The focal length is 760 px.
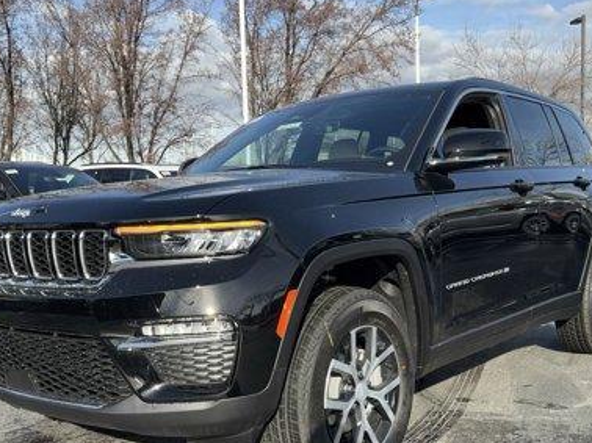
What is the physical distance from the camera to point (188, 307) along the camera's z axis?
2.71m

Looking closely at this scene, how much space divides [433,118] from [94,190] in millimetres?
1771

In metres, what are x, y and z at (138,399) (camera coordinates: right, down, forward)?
(-0.58, 0.66, 2.77)

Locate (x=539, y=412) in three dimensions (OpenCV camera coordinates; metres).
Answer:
(1.40, 1.10, 4.35)

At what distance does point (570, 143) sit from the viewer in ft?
18.8

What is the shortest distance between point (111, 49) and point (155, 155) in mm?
4299

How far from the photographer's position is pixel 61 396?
118 inches

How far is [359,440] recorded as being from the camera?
129 inches

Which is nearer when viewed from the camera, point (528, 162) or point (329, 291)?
point (329, 291)

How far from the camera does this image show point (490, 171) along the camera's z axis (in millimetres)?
4374

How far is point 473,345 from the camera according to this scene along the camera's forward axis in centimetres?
412

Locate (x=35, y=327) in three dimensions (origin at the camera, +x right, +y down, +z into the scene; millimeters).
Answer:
(-1061, 433, 3051)

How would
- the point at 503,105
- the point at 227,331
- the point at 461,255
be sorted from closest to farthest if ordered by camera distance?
1. the point at 227,331
2. the point at 461,255
3. the point at 503,105

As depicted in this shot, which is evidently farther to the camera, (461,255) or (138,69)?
(138,69)

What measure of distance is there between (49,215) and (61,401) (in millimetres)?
755

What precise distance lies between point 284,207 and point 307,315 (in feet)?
1.49

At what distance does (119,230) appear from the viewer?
2.85m

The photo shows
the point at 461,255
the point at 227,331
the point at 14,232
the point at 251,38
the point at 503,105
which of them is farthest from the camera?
the point at 251,38

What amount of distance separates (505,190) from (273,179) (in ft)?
5.34

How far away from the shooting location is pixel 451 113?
13.6 feet

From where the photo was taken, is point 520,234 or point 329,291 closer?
point 329,291

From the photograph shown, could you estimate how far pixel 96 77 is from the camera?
1118 inches

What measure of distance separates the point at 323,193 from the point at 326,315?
521 millimetres
